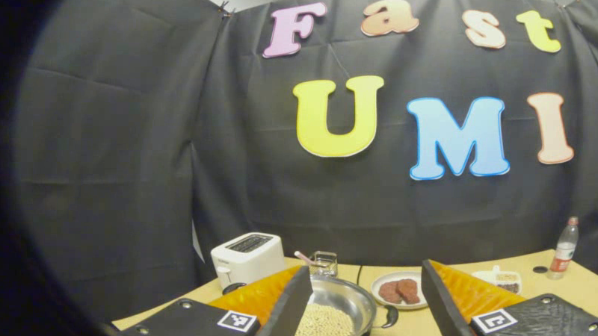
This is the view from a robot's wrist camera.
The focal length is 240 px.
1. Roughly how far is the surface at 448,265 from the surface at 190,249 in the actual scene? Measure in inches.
43.5 inches
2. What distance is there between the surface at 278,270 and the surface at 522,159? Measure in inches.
38.3 inches
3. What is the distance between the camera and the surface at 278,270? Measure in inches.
28.6 inches
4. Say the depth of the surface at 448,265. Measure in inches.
27.6 inches
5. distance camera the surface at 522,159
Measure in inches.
22.7 inches
